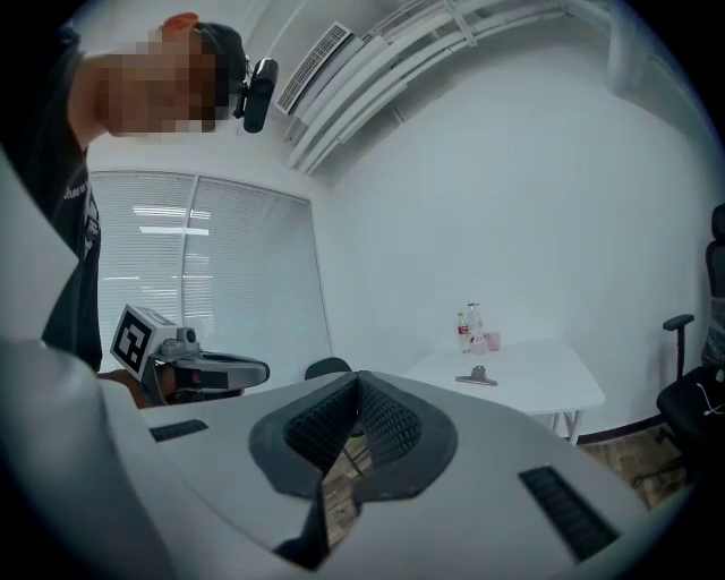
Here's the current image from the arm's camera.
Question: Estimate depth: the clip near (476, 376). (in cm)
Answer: 57.7 centimetres

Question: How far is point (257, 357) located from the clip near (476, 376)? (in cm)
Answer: 136.2 centimetres

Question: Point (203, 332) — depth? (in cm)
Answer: 91.2 centimetres

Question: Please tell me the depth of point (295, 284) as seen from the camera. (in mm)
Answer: 1447 millimetres

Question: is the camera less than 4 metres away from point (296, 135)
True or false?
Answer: true

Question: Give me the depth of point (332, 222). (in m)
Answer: 1.816 metres

